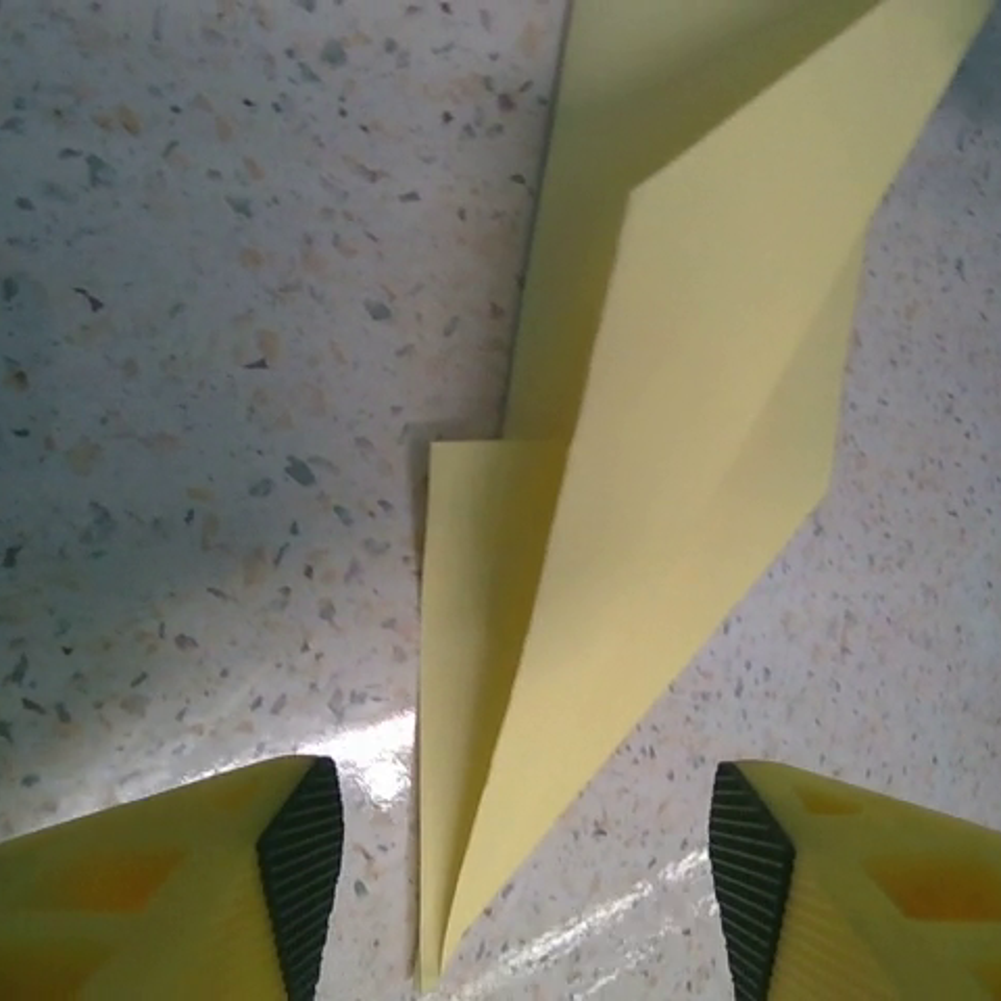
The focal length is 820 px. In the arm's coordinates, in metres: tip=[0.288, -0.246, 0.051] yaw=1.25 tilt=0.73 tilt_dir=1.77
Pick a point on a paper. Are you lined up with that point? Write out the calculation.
Paper: at (735, 136)
Going straight down, the gripper lands at: (360, 690)
Error right in the image ≈ 0.051 m
Error up in the image ≈ 0.084 m
Image right, in the arm's axes = (cos(yaw), sin(yaw)) = (cos(1.25), sin(1.25)) = (0.315, 0.949)
Image up, in the arm's axes = (-sin(yaw), cos(yaw)) = (-0.949, 0.315)
Move = error right · image right + error up · image up = 0.051 · (0.315, 0.949) + 0.084 · (-0.949, 0.315) = (-0.064, 0.075) m
Target = tip + move = (0.288, -0.246) + (-0.064, 0.075) = (0.224, -0.171) m
Distance to move = √((-0.064)² + 0.075²) = 0.099 m
Lined up (within 0.02 m)? 0.099 ≥ 0.02, so no
